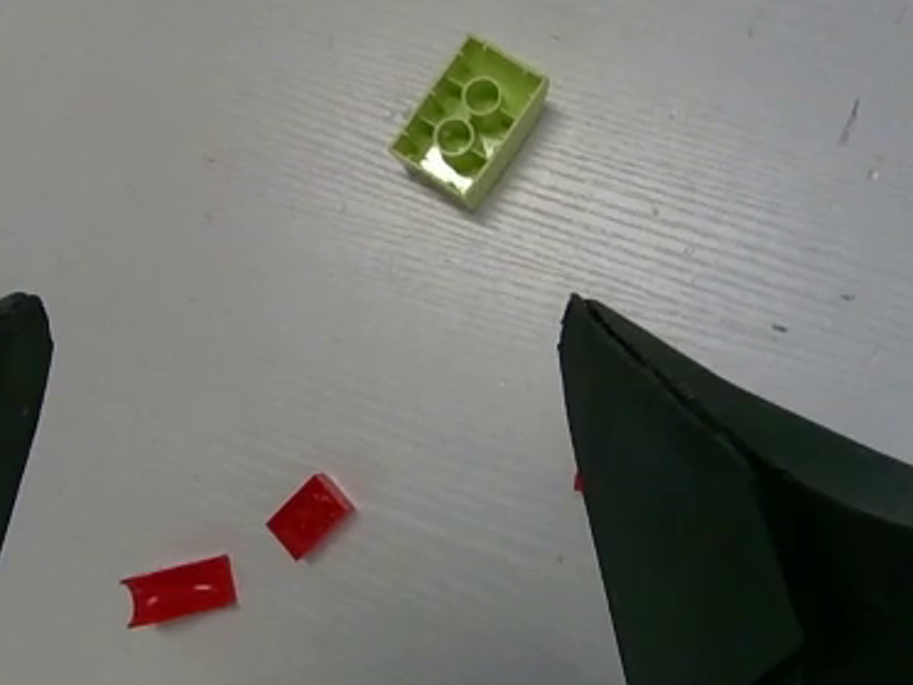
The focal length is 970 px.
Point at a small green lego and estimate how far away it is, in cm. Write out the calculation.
Pixel: (477, 114)
Endpoints: (432, 183), (512, 62)
Size in the image = sqrt((512 - 432)**2 + (183 - 62)**2) = 145 px
Real size ~ 4.7 cm
Distance = focal length * real size / size in the image = 970 * 4.7 / 145 = 31.4 cm
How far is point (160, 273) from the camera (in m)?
0.356
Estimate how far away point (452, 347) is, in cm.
32.0
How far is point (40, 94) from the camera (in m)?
0.386
